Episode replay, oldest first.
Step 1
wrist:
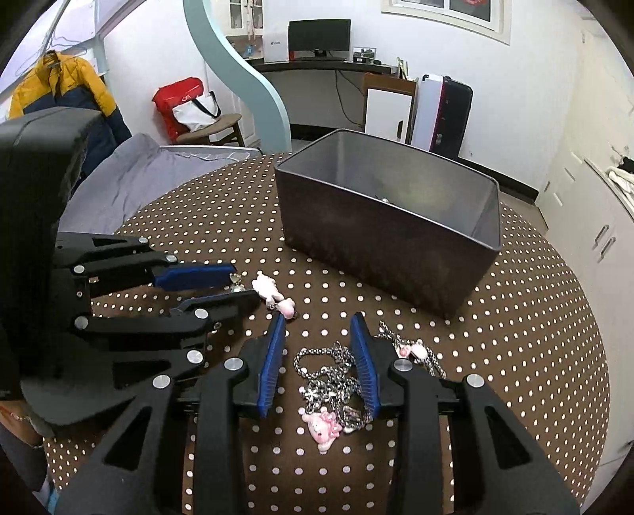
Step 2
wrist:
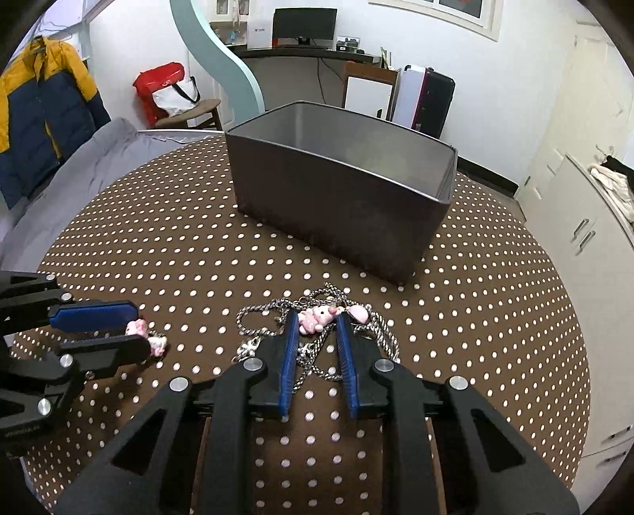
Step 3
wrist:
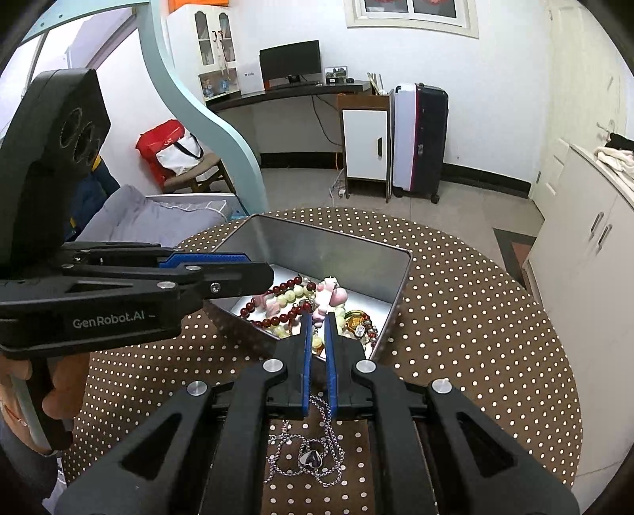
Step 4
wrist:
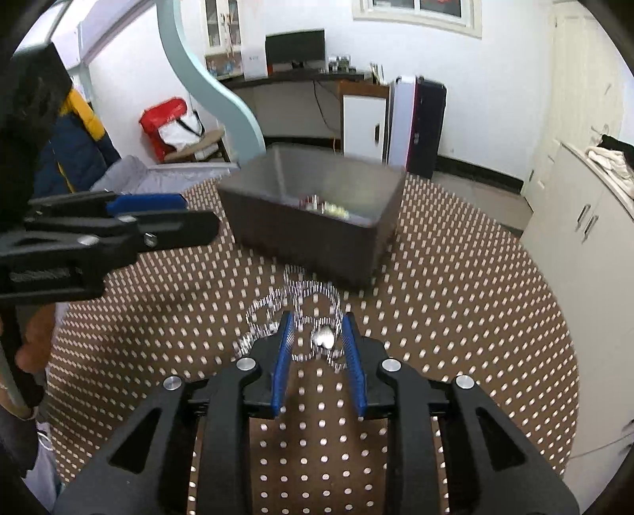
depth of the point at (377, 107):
120 centimetres
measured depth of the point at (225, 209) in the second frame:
18 centimetres
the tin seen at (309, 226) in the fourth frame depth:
17 centimetres
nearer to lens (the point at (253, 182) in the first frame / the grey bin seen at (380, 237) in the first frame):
The grey bin seen at (380, 237) in the first frame
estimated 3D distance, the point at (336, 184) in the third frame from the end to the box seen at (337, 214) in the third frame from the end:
2 centimetres
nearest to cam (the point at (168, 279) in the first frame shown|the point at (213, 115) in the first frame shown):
The point at (168, 279) in the first frame shown
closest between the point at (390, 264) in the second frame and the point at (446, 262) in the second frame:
The point at (390, 264) in the second frame
